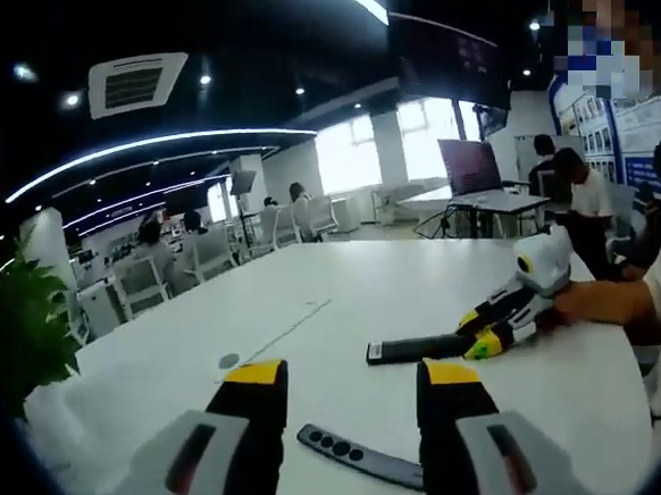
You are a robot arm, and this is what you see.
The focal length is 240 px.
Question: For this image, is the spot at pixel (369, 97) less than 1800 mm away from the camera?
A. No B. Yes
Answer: A

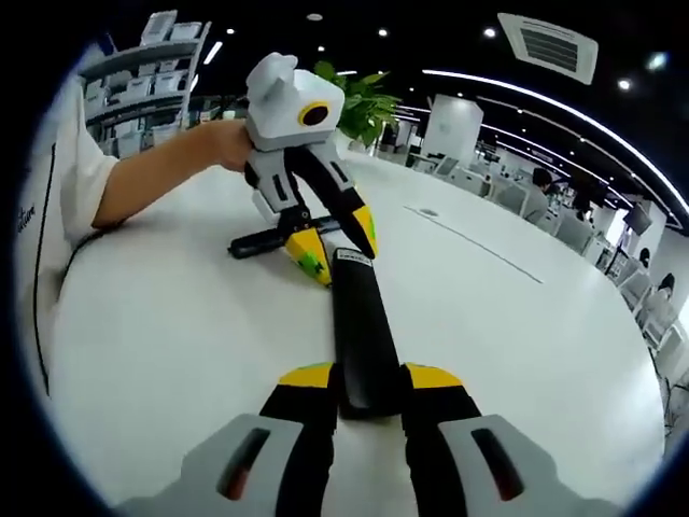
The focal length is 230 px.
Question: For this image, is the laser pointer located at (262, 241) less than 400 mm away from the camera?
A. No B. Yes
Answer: B

